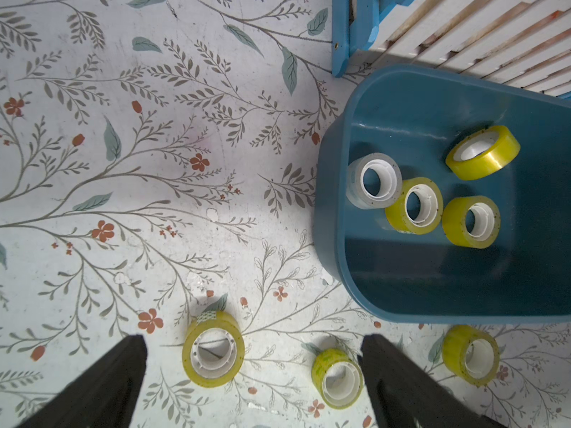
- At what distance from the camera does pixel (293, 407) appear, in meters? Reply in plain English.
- The photo places pixel (293, 407) at a depth of 0.219 meters.
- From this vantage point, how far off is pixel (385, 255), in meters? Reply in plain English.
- Along the camera's viewing axis, pixel (385, 255) is 0.246 meters out.
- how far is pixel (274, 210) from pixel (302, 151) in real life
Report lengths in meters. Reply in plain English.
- Going straight from pixel (302, 151) to pixel (274, 210) covers 0.059 meters.
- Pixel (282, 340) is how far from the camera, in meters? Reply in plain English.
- The distance between the lens and pixel (282, 340) is 0.217 meters.
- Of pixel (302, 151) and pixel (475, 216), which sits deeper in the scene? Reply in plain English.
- Checking pixel (302, 151) against pixel (475, 216), the farther from the camera turns out to be pixel (475, 216).
